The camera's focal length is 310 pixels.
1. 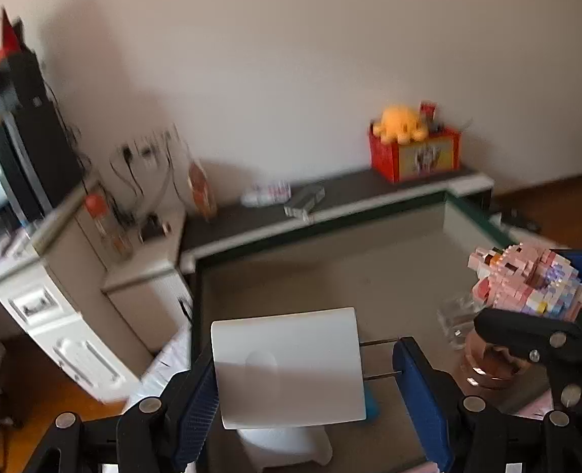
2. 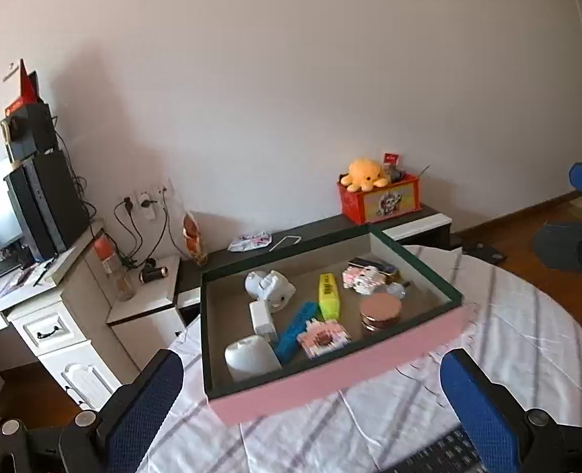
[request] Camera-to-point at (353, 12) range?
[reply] Around 115.4 cm.
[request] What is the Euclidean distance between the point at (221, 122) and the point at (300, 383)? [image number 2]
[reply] Somewhere around 117.0 cm.
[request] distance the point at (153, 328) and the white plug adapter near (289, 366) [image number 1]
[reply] Around 110.1 cm.
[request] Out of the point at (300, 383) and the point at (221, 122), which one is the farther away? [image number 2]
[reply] I'd go with the point at (221, 122).
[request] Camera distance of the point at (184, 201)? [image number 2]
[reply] Approximately 129.5 cm.
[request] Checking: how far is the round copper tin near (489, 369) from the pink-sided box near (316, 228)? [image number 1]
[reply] Close to 20.1 cm.
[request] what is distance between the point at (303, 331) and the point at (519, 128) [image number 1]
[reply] 184.0 cm or so.
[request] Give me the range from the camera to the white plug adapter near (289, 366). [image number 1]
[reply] About 9.3 cm.
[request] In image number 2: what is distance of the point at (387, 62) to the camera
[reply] Roughly 127.8 cm.
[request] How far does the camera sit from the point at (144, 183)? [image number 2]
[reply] Its depth is about 122.2 cm.
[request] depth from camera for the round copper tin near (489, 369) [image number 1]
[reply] About 14.0 cm.
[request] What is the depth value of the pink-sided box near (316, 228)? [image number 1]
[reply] That's 30.1 cm.
